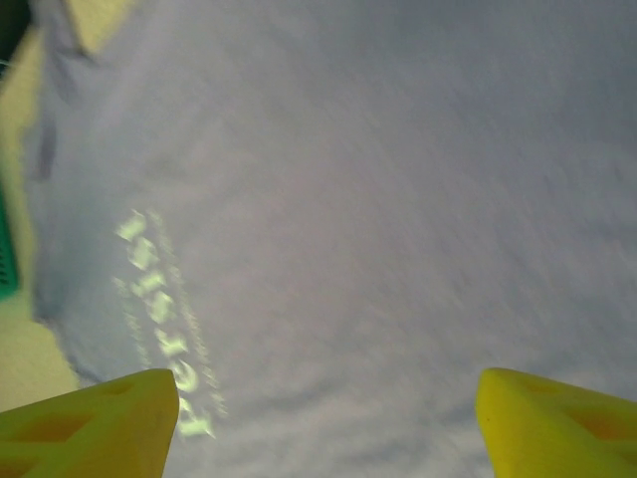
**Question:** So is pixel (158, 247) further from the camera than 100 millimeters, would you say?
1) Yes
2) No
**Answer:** 1

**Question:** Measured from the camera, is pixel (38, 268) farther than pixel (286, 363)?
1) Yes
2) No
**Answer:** 1

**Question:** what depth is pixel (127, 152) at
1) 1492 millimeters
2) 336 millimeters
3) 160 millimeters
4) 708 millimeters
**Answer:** 2

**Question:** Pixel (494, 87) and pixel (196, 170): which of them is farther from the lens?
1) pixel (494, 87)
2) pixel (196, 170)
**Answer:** 2

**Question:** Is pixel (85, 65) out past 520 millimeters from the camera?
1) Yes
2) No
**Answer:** 2

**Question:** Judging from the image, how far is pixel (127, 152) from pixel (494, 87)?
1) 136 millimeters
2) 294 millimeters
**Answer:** 2

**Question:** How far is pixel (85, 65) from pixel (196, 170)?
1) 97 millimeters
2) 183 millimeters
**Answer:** 2

